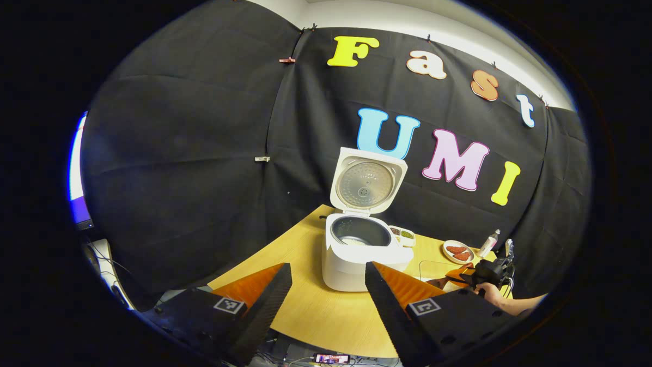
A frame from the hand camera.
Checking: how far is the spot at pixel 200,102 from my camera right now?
0.502 metres
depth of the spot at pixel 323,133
0.938 metres
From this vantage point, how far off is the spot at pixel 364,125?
0.864 metres
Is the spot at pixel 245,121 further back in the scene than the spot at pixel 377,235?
yes
